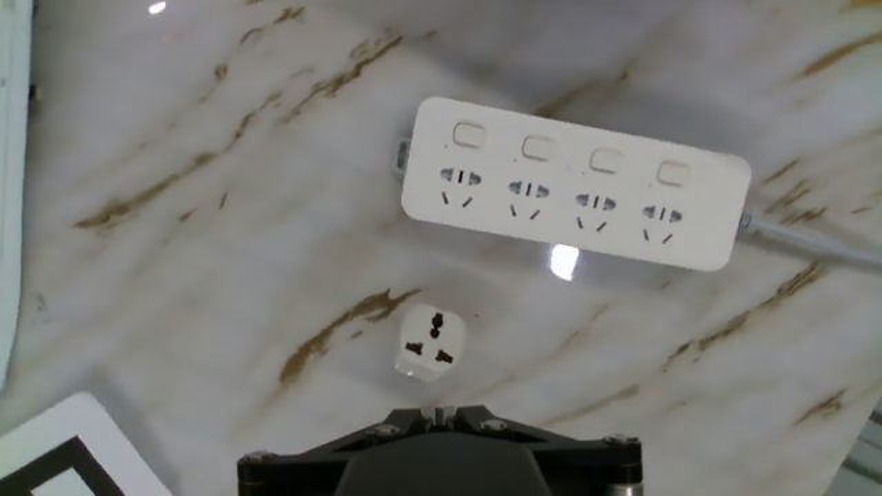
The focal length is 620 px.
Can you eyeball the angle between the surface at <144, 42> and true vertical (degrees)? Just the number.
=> 90
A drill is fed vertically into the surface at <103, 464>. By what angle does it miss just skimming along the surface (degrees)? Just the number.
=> 87
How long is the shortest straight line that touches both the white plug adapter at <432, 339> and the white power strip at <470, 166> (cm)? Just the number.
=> 5.1
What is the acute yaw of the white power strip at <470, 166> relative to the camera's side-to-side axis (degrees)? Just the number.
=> 11
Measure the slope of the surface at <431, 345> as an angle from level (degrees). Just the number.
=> 30
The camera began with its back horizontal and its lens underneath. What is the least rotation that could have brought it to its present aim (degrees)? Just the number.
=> 10
